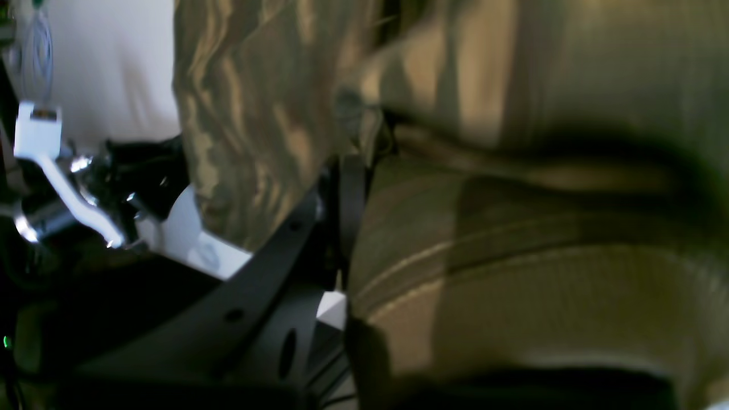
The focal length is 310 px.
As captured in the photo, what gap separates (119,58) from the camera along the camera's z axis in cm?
40.1

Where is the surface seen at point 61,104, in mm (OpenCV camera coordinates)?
(-542, -180, 547)

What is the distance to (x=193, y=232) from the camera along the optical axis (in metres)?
0.380

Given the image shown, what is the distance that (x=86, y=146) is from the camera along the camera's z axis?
0.518 meters

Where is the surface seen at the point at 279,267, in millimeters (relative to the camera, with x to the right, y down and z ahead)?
(-20, 14, 71)

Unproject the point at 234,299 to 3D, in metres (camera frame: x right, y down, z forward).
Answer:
(-0.026, 0.019, 0.062)

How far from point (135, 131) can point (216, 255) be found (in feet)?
0.700

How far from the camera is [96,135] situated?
0.487 metres

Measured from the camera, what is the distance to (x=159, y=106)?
1.211 feet

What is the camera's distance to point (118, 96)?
0.424 metres

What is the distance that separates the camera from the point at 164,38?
33.6cm

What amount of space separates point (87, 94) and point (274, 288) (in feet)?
2.004

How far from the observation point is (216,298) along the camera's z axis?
6.3 centimetres

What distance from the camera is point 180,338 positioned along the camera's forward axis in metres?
0.052

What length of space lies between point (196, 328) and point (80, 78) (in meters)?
0.634
